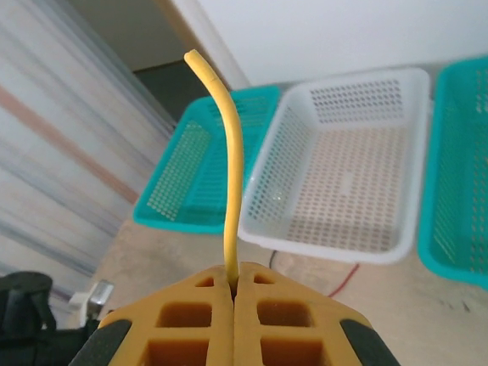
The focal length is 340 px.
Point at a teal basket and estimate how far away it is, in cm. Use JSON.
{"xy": [462, 232], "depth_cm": 46.5}
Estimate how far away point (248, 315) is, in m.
0.065
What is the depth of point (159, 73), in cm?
323.4
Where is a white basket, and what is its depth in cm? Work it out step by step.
Position in the image: (333, 192)
Edge pixels: (261, 151), (422, 169)
Apparent size = sqrt((422 - 261)^2 + (169 - 151)^2) = 162 px
Physical size: about 27.4 cm
Depth = focal length * physical size / apparent size = 340 * 27.4 / 162 = 57.5 cm
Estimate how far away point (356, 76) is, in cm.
62.0
